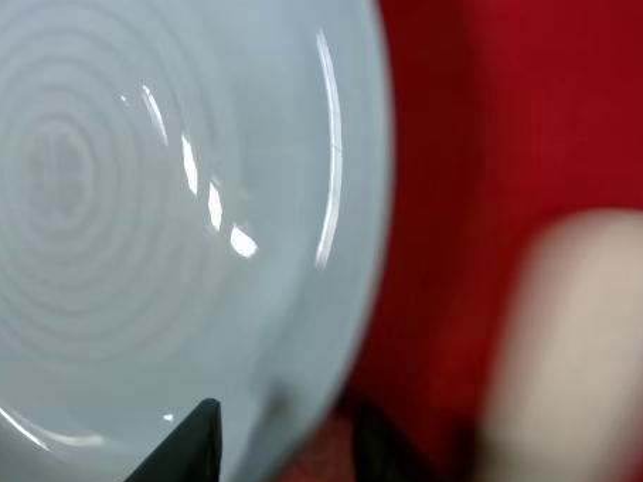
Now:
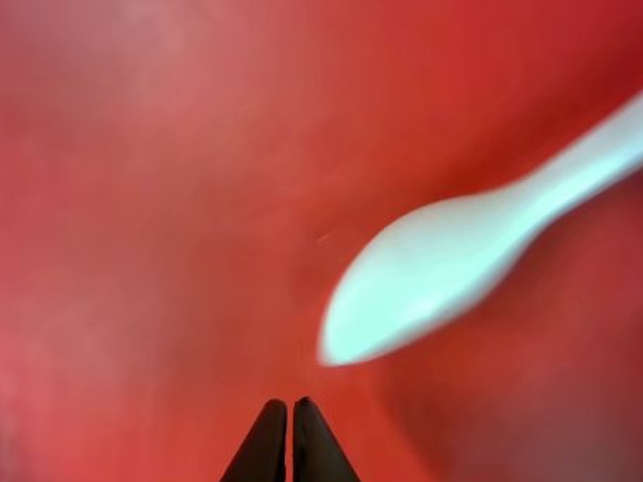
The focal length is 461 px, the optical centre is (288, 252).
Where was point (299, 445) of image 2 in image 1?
on the gripper
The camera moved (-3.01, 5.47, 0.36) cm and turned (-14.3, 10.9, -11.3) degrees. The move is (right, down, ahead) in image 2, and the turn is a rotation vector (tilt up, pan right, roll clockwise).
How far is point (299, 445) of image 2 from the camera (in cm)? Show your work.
Match in image 1: it moves with the camera, so can't triangulate
Estimated depth ≈ 7.2 cm
